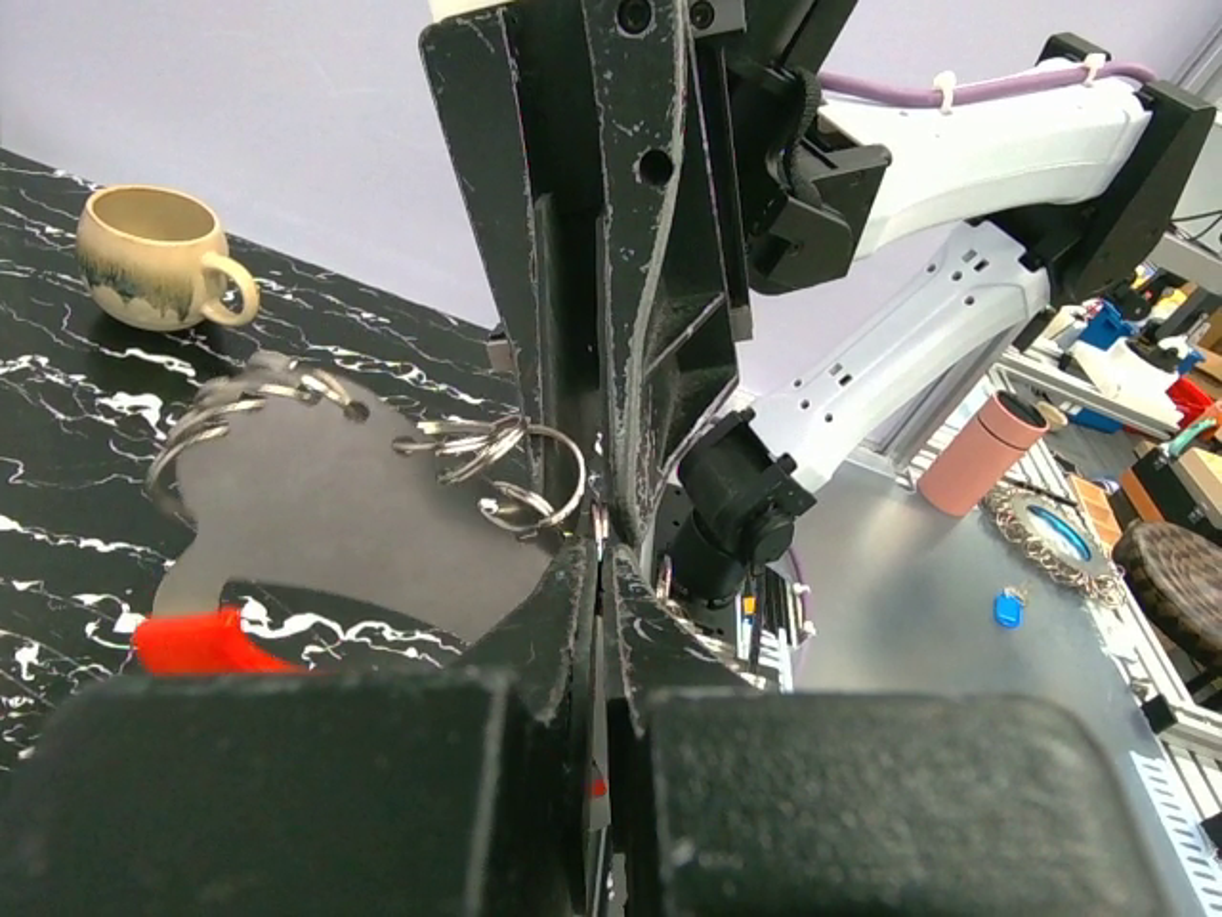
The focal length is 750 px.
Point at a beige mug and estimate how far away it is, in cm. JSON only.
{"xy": [155, 262], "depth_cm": 53.5}
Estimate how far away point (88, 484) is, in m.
0.473
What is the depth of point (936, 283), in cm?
46.5
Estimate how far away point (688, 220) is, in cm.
17.4
